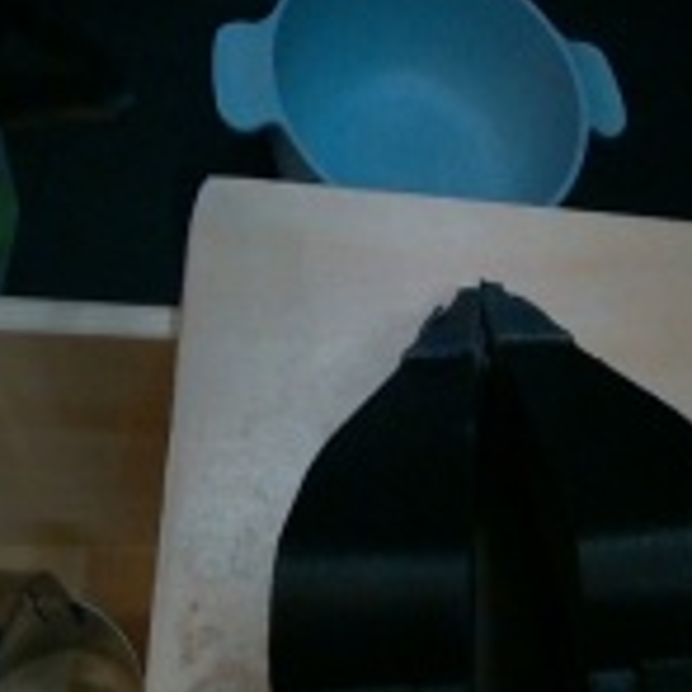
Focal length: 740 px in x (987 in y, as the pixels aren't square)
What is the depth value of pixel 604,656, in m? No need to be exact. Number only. 0.07
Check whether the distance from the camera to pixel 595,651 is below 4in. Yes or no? Yes
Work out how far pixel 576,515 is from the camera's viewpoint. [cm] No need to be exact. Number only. 8
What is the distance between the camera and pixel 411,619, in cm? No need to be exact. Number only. 7
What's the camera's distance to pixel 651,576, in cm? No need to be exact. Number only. 7
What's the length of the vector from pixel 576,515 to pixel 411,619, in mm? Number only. 19
